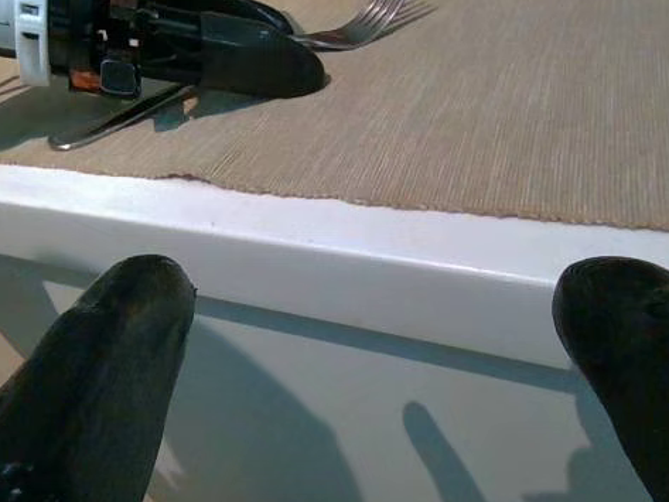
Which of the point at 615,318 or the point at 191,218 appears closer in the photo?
the point at 615,318

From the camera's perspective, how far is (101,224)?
20.1cm

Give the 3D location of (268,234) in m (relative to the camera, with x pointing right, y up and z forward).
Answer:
(-0.020, 0.005, 0.175)

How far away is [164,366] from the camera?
8.8 cm

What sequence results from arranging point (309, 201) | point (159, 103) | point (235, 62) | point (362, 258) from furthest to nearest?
point (159, 103)
point (235, 62)
point (309, 201)
point (362, 258)

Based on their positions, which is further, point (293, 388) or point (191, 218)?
point (293, 388)

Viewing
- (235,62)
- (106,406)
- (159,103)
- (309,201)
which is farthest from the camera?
(159,103)

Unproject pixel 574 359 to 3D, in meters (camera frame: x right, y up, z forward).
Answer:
(0.042, -0.019, 0.099)

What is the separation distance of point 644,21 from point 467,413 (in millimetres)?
175

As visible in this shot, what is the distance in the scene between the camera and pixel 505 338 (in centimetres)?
16.1

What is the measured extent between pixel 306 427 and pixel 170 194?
5.39 inches

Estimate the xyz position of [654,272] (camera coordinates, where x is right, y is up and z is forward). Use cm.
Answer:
(4.9, -0.3, 8.7)

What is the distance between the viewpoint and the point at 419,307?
166 millimetres

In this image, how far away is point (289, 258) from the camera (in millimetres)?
173

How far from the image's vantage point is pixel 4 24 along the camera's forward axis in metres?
0.20

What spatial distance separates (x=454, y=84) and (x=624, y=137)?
70 mm

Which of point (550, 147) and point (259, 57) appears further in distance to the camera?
point (259, 57)

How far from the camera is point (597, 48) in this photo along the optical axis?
0.22 m

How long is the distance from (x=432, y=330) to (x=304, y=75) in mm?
124

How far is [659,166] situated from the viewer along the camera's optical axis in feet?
0.55

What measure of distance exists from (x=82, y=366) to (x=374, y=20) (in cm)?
25.3

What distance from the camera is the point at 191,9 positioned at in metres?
0.24

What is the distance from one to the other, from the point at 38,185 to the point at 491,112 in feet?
0.57
